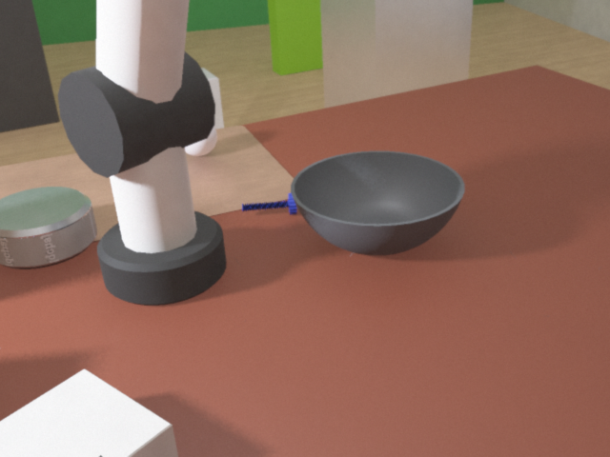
What depth would a depth sensor at the camera report for the can @ (38, 228)? about 21.6 in
From the camera, how far is pixel (191, 295)? about 20.1 in
Tell me how far into the scene the bowl @ (377, 200) sits, measured from the camera. about 24.2 in
Camera-wise, pixel (345, 269) or pixel (162, 109), which is closer? pixel (162, 109)
Which one is closer to the lens, the bolt @ (273, 206) or pixel (172, 232), in this image? pixel (172, 232)
How far back from the lens is pixel (183, 217)? about 20.0 in
